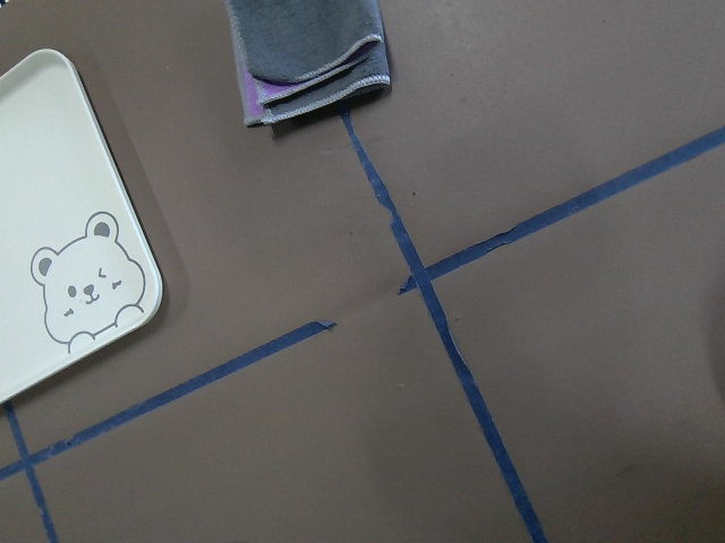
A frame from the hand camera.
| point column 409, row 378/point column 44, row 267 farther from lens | Point column 44, row 267. |
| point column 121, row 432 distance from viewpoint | 17 inches. |
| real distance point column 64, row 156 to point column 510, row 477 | 18 inches. |
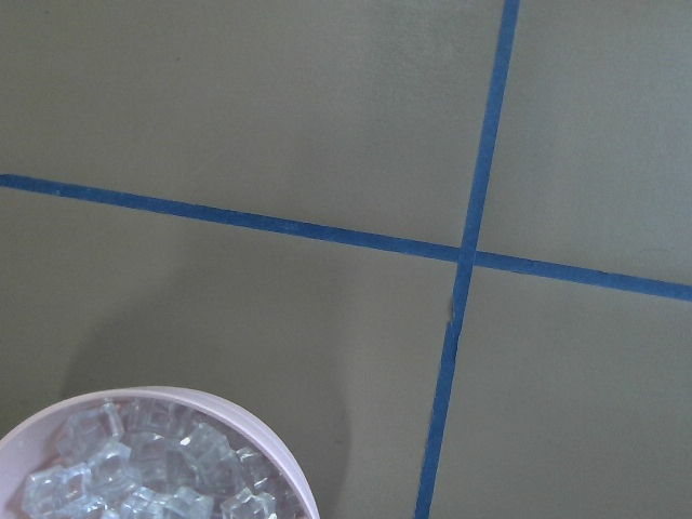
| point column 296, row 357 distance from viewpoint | 14 inches. |
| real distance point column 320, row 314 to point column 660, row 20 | 12 inches. |
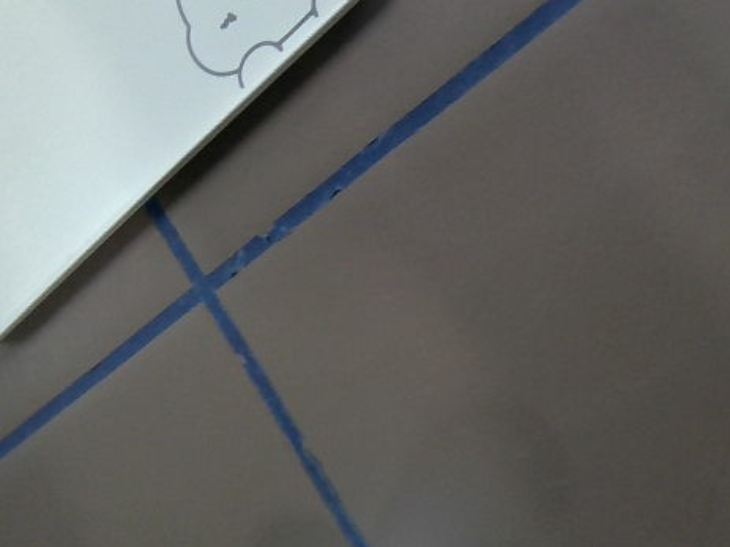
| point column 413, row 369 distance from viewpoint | 15 inches. |
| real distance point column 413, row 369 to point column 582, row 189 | 5 inches. |
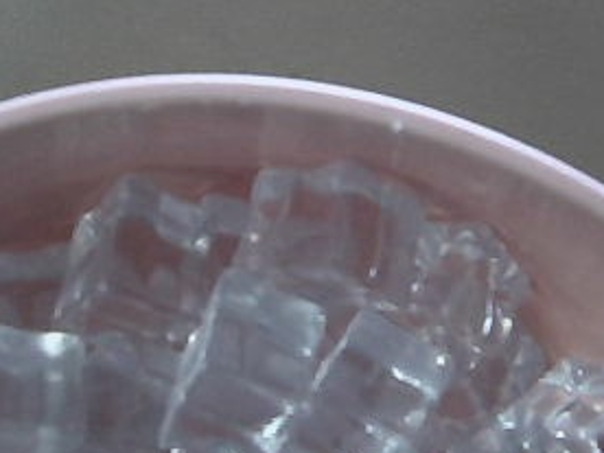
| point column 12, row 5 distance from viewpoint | 9 inches. |
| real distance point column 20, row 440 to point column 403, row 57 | 4 inches. |
